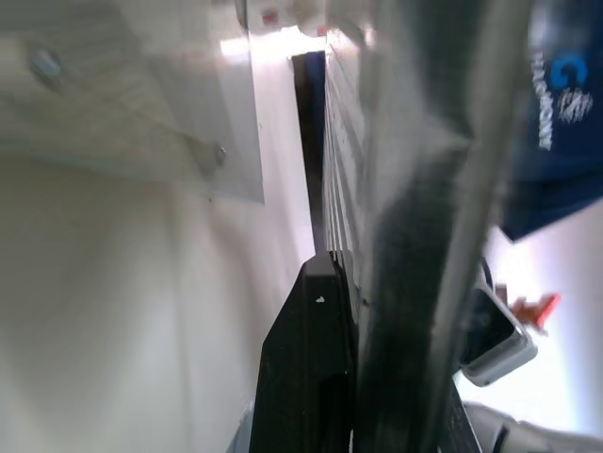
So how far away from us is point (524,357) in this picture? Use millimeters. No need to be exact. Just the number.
216

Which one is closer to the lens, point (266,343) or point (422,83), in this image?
point (422,83)

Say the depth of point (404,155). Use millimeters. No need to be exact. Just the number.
49

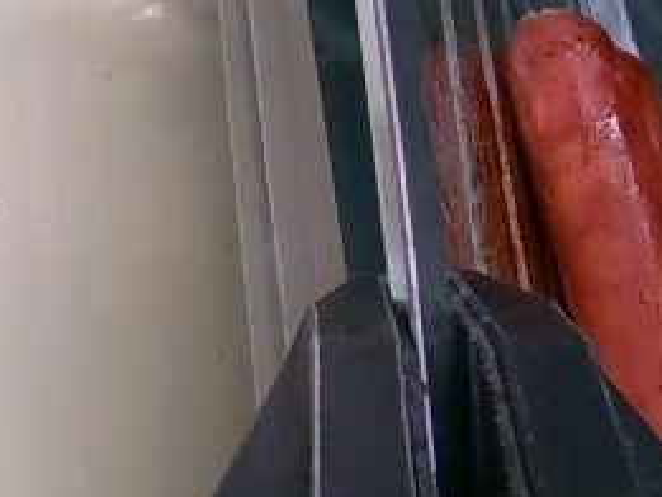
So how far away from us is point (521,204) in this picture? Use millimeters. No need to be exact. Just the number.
132

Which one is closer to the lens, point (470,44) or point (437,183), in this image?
point (437,183)

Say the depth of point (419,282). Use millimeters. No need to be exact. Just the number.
86

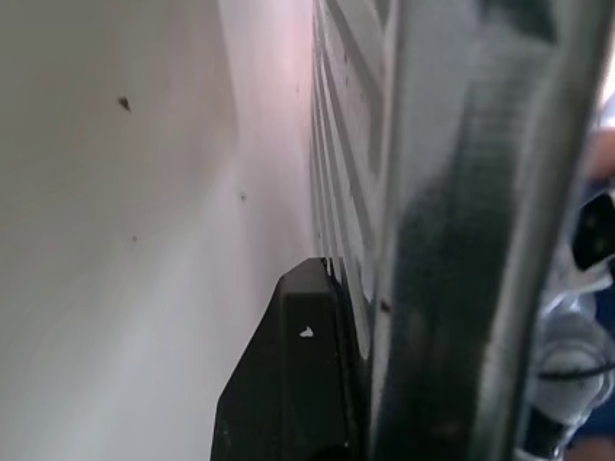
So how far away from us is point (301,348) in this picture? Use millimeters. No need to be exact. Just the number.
69

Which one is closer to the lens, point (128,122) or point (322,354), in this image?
point (322,354)

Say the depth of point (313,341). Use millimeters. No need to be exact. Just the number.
70

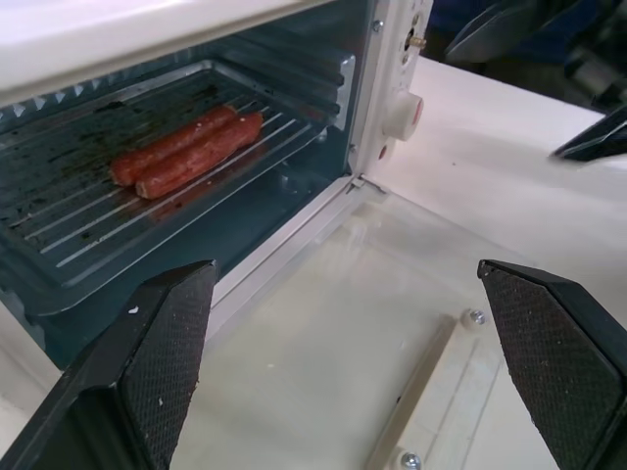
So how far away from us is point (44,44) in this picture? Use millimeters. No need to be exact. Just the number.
91

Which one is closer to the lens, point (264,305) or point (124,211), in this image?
point (124,211)

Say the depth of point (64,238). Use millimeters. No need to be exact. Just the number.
208

